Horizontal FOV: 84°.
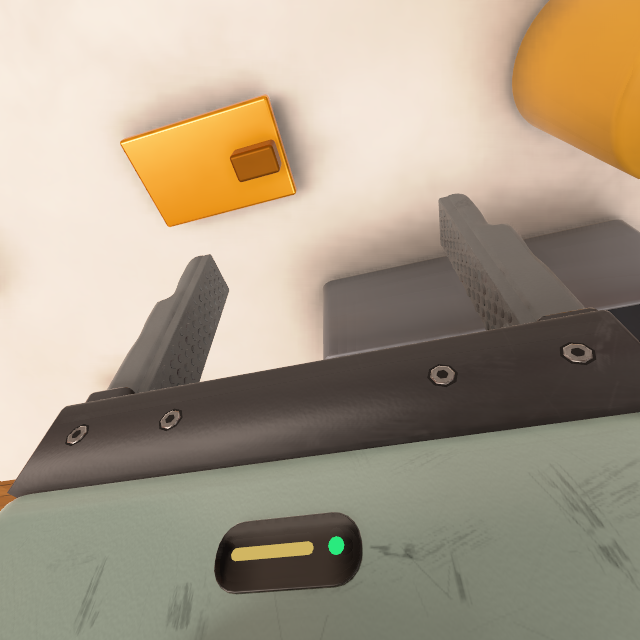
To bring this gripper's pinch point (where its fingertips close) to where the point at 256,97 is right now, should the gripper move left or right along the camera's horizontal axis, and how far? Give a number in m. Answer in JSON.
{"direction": "left", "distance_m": 0.036}

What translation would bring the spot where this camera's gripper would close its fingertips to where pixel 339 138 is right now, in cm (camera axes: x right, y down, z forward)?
(1.0, -8.1, 6.7)

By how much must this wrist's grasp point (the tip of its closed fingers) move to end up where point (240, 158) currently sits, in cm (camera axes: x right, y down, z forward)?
(-4.5, -5.7, 4.3)

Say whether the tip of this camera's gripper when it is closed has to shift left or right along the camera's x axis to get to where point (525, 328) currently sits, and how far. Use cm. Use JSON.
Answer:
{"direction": "right", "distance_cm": 3.4}

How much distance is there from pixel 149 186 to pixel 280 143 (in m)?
0.086

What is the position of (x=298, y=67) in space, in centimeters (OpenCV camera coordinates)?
(-1.2, -13.8, 19.4)

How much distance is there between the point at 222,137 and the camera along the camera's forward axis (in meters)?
0.200

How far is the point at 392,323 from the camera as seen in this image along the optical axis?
22.6 cm

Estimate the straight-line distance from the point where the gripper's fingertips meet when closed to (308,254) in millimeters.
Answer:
121

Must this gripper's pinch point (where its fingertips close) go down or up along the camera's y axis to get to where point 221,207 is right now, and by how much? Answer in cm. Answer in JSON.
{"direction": "up", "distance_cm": 4.1}

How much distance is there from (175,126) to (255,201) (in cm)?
5.8

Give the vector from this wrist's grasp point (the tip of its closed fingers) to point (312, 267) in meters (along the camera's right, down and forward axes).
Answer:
(-0.008, -0.011, 0.127)

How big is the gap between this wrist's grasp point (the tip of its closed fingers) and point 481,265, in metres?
0.068

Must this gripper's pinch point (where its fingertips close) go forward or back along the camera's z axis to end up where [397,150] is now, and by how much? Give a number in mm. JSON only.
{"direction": "forward", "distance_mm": 72}

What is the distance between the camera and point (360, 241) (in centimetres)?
26.2

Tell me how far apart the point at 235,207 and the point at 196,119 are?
2.03 inches

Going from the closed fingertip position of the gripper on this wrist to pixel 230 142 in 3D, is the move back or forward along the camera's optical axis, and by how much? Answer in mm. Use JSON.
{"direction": "forward", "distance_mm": 52}

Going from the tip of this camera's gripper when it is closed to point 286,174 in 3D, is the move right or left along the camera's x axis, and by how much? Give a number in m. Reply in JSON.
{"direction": "left", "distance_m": 0.022}

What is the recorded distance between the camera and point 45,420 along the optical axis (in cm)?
41.1

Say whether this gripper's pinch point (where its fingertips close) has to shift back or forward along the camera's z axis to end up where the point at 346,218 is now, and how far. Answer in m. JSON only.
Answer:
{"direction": "forward", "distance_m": 0.101}
